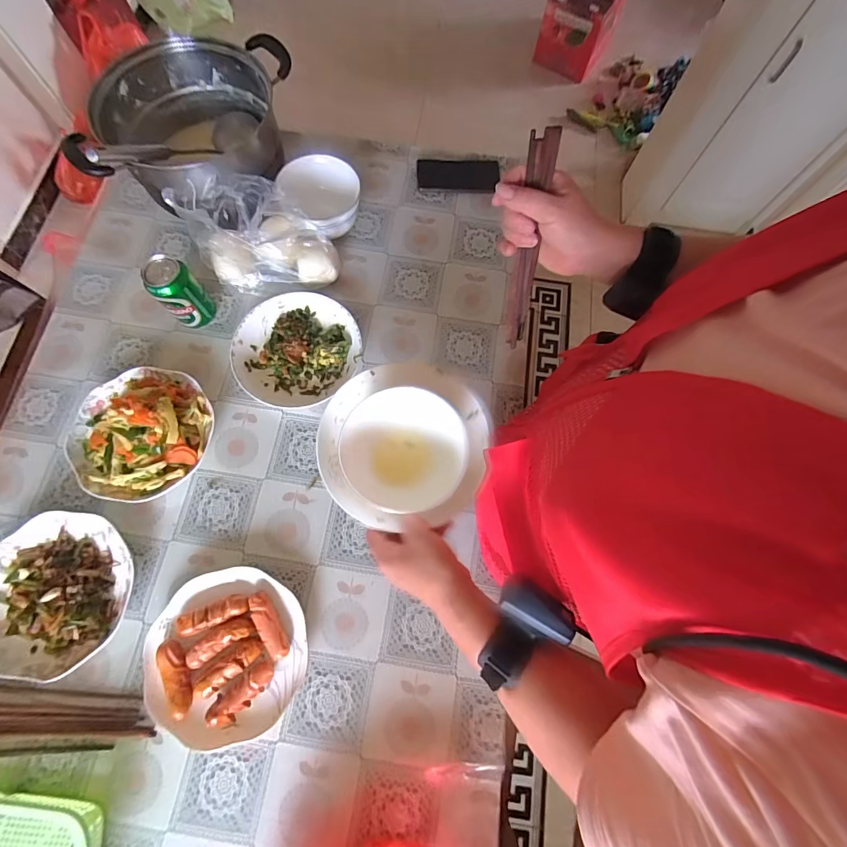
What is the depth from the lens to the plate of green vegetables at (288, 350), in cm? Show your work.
Edges: (229, 352), (362, 352)
Physical size across the view ~ 21.4 cm
Apparent size = 362 - 229 = 133 px
Focal length ~ 410 px
Depth = focal length * physical size / apparent size = 410 * 21.4 / 133 = 66.0 cm
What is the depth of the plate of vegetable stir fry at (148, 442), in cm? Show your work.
Edges: (67, 435), (211, 435)
Physical size across the view ~ 21.0 cm
Apparent size = 211 - 67 = 144 px
Depth = focal length * physical size / apparent size = 410 * 21.0 / 144 = 59.8 cm
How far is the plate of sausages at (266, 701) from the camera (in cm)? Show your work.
Edges: (228, 567), (227, 748)
Physical size across the view ~ 23.4 cm
Apparent size = sqrt((228 - 227)**2 + (748 - 567)**2) = 181 px
Depth = focal length * physical size / apparent size = 410 * 23.4 / 181 = 53.0 cm
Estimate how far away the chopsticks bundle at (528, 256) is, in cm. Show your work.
Edges: (547, 125), (509, 343)
Physical size across the view ~ 25.3 cm
Apparent size = sqrt((547 - 509)**2 + (343 - 125)**2) = 221 px
Depth = focal length * physical size / apparent size = 410 * 25.3 / 221 = 46.9 cm
